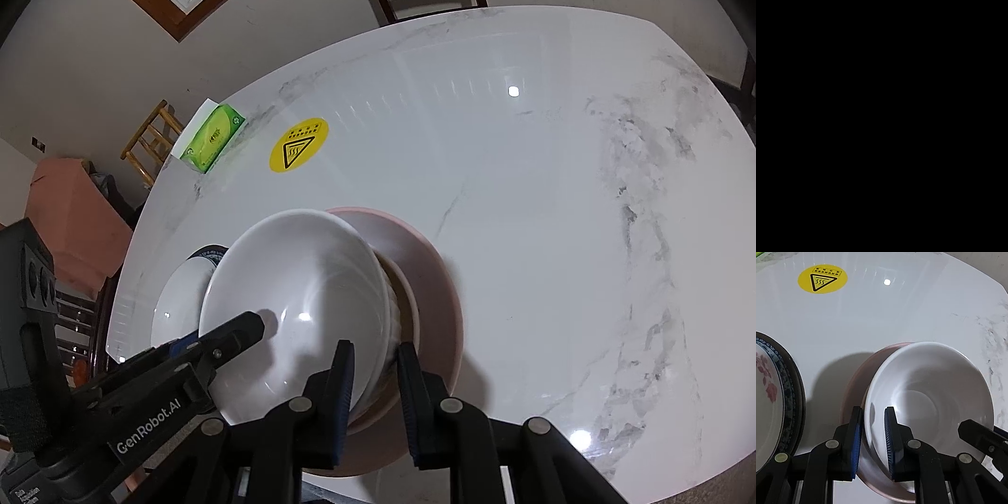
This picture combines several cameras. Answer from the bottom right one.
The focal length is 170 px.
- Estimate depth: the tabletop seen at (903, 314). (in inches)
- approximately 11.2 in
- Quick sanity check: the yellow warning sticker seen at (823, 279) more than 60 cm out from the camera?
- no
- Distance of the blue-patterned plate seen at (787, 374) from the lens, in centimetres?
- approximately 17.2 cm
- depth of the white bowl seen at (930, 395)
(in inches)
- approximately 6.7 in
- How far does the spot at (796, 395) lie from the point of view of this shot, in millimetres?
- approximately 168 mm
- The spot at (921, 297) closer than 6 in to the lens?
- no
